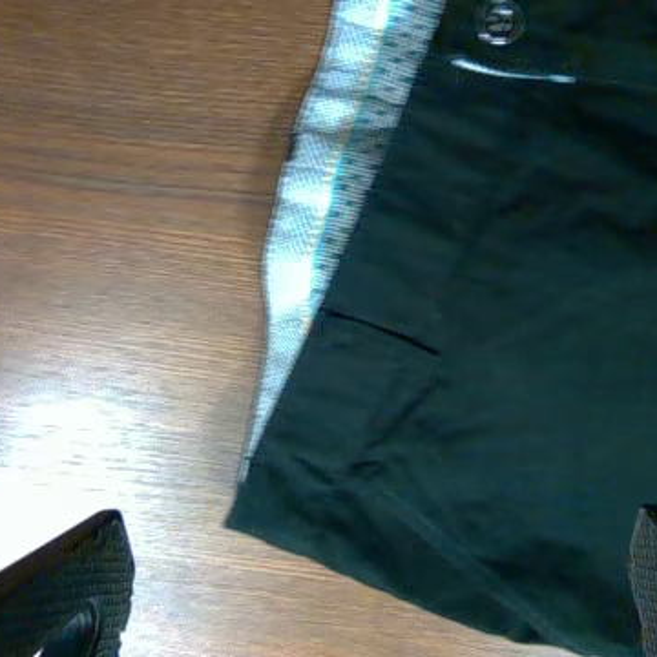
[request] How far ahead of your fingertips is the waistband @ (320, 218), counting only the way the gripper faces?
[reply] Roughly 16.6 centimeters.
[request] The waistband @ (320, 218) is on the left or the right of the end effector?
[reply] Left.
